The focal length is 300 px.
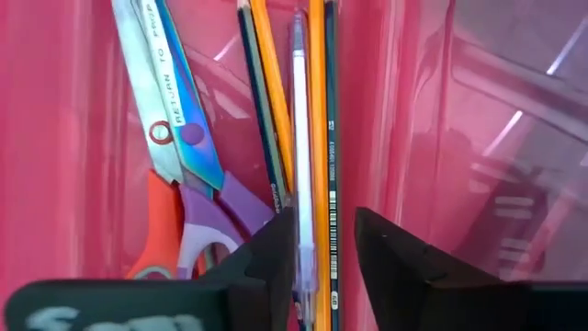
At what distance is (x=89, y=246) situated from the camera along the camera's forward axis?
0.14m

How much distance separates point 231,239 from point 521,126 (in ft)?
0.58

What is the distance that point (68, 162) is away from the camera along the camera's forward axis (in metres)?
0.14

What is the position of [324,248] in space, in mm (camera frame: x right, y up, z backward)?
(14, -39, -141)

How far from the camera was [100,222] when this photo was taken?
0.14 m

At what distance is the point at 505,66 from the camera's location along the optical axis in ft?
0.56

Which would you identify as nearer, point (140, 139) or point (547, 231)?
point (140, 139)

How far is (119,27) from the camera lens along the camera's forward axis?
0.435 ft

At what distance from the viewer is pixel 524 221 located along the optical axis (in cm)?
18.0

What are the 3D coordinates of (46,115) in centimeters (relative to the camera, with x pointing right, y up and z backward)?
(-11.6, 2.4, -13.7)

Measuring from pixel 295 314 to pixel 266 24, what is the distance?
0.452ft

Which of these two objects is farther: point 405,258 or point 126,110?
point 126,110

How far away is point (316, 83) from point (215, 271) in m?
0.10

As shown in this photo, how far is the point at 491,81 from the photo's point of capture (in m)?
0.17

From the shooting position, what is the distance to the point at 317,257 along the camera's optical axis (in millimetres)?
141

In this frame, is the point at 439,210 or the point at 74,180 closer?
the point at 74,180

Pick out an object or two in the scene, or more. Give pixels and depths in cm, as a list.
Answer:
- scissors (179, 146): 13.2 cm
- pale pen (298, 138): 13.8 cm

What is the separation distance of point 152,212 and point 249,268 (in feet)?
0.31
